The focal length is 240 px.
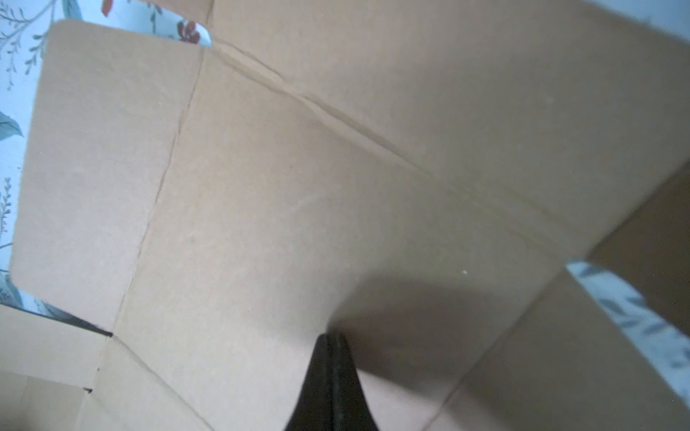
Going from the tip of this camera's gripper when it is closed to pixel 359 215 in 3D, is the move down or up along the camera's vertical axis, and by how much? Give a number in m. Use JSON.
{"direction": "up", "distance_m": 0.048}

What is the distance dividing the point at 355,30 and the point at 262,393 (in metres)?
0.145

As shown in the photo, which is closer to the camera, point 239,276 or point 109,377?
point 239,276

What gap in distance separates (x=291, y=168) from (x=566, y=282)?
98 millimetres

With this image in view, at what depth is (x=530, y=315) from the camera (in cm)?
7.8

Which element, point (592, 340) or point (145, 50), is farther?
point (145, 50)

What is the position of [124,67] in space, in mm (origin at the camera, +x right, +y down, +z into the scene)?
(-96, -62, 112)

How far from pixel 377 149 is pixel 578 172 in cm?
5.8

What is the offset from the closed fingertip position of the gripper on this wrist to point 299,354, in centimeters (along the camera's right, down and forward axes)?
(-1.3, 0.8, 1.0)

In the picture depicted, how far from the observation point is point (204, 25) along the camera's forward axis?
9.8 cm

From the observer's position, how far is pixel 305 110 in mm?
92

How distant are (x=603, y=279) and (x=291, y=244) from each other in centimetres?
10.1

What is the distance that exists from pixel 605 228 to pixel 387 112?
71 mm

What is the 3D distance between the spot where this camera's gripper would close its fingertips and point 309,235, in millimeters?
42

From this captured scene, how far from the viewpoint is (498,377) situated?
0.084m

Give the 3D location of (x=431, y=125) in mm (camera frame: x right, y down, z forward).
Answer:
(33, -26, 79)

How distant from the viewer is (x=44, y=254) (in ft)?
0.457

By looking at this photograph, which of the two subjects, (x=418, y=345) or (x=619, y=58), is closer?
(x=619, y=58)

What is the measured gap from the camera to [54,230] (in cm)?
13.6

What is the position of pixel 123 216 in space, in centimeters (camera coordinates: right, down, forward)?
(-10.6, 0.3, 12.4)

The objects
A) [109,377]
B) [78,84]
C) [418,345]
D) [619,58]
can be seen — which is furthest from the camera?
[109,377]

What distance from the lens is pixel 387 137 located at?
8.4cm

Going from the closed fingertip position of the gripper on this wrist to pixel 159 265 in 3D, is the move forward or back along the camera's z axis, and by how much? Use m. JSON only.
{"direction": "forward", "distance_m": 0.027}

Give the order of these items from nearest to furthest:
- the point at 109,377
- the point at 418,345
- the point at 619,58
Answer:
the point at 619,58 → the point at 418,345 → the point at 109,377

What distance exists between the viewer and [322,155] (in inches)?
3.64

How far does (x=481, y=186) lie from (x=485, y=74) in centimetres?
3.2

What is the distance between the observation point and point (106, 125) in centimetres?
11.9
